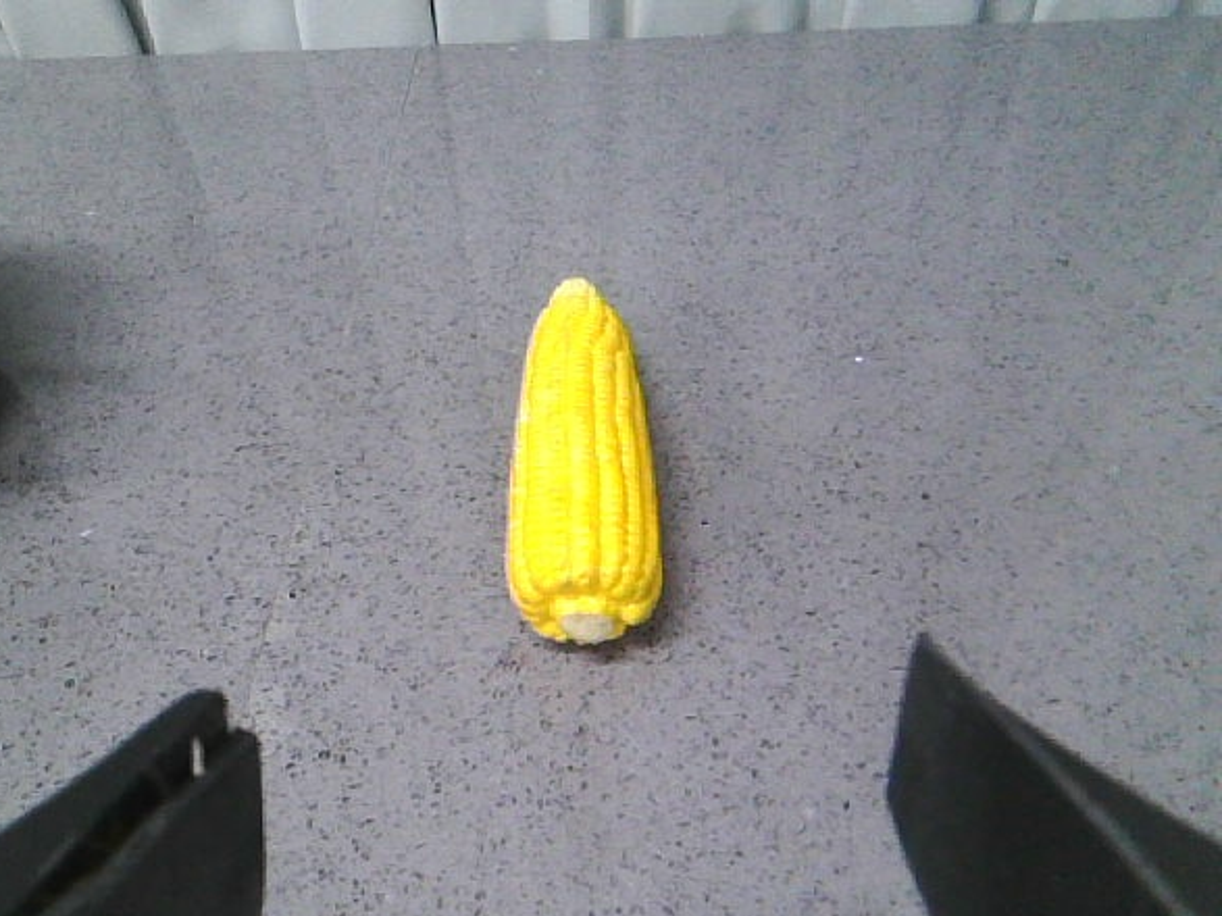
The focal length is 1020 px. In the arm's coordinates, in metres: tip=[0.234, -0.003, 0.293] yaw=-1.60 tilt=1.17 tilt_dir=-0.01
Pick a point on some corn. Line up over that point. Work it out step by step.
Corn: pixel (586, 552)
Where the gripper would land: below the image
Offset right in the image ~ -0.002 m
Offset up in the image ~ 0.152 m
Image right, in the arm's axes = (cos(yaw), sin(yaw)) = (cos(-1.60), sin(-1.60)) = (-0.029, -1.000)
Image up, in the arm's axes = (-sin(yaw), cos(yaw)) = (1.000, -0.029)
Move = offset right * image right + offset up * image up = -0.002 * (-0.029, -1.000) + 0.152 * (1.000, -0.029) = (0.152, -0.002) m
Target = tip + move = (0.234, -0.003) + (0.152, -0.002) = (0.386, -0.005) m
Distance to move = sqrt(0.152**2 + (-0.002)**2) = 0.152 m
Lined up to begin with (within 0.02 m)? 0.152 >= 0.02, so no
